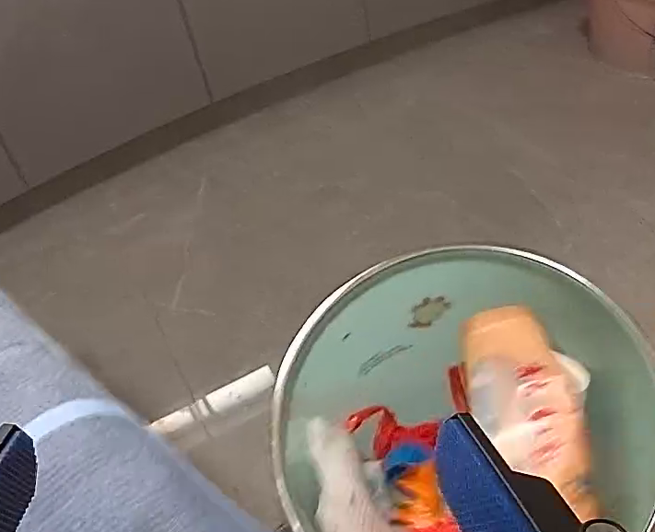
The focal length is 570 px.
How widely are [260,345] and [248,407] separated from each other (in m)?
0.103

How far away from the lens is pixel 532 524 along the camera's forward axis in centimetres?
7.8

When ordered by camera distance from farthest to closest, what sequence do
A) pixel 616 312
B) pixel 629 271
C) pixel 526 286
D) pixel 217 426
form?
pixel 629 271 > pixel 217 426 > pixel 526 286 > pixel 616 312

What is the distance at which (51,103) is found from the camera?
3.151 feet

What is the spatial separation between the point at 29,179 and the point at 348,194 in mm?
635

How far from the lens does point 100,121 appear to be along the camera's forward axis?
3.409ft

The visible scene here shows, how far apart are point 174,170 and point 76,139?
0.212 metres

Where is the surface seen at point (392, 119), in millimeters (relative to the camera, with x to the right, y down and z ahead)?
(142, -304, 1159)

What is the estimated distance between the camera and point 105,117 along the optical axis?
1039 millimetres

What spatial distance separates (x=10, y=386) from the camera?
197 mm

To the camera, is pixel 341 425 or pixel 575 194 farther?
pixel 575 194

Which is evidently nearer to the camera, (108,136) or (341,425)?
(341,425)

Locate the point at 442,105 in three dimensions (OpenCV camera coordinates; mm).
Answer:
(255, -341, 1176)

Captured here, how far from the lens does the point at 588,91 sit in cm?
116.4

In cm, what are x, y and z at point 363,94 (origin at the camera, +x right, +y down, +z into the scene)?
(8.8, -38.3, 123.9)

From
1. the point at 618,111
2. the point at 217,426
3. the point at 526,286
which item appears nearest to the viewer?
the point at 526,286

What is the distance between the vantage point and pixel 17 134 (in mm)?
955

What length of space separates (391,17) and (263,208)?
59.9 cm

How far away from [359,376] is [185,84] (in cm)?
89.0

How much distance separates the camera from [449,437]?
112 mm

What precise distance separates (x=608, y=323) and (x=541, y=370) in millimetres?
48

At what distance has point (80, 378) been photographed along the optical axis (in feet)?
0.700

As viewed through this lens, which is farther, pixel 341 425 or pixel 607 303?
pixel 341 425
